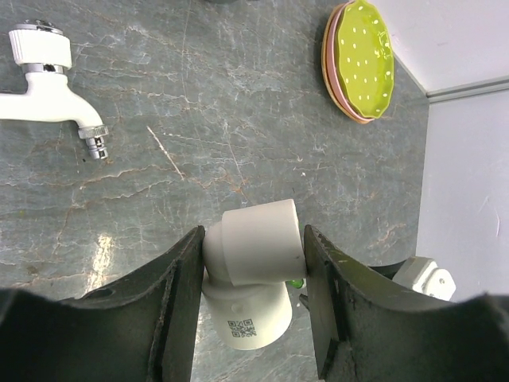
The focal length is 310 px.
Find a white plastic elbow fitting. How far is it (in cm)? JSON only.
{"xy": [253, 252], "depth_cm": 12.4}
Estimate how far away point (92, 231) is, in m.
0.282
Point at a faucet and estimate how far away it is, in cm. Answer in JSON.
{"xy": [41, 48], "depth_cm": 22.5}
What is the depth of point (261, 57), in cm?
42.3
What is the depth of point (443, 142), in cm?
86.1
